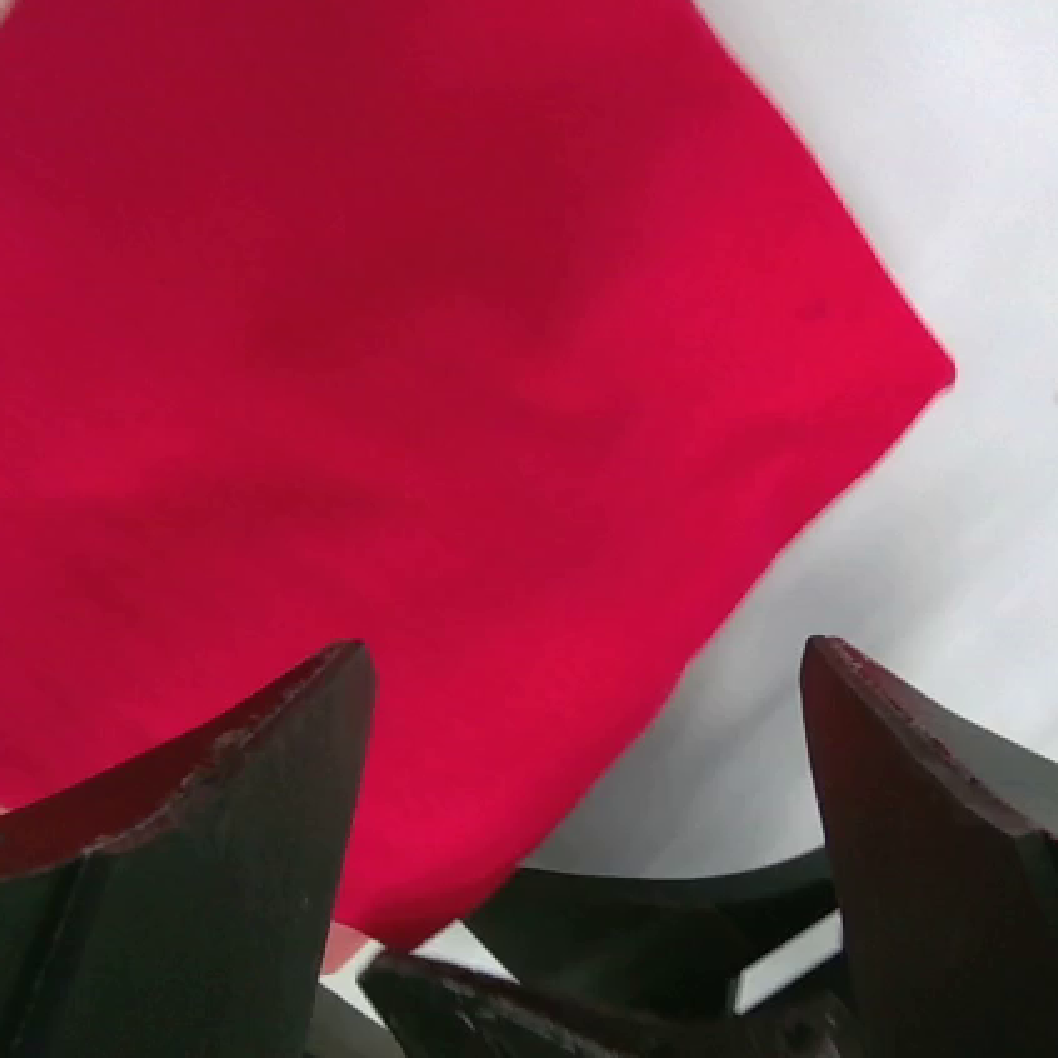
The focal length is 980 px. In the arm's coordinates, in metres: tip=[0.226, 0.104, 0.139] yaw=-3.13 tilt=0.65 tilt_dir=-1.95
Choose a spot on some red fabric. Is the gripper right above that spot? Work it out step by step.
Red fabric: pixel (381, 288)
Where the gripper would land: (490, 532)
Error right in the picture ≈ -0.020 m
Error up in the picture ≈ 0.053 m
Picture right, in the arm's axes = (cos(yaw), sin(yaw)) = (cos(-3.13), sin(-3.13)) = (-1.000, -0.012)
Picture up, in the arm's axes = (-sin(yaw), cos(yaw)) = (0.012, -1.000)
Move = error right × picture right + error up × picture up = -0.020 × (-1.000, -0.012) + 0.053 × (0.012, -1.000) = (0.021, -0.053) m
New position = tip + move = (0.226, 0.104) + (0.021, -0.053) = (0.247, 0.051) m
Length of the move = √(0.021² + (-0.053)²) = 0.057 m
Lined up (within 0.02 m)? 0.057 ≥ 0.02, so no
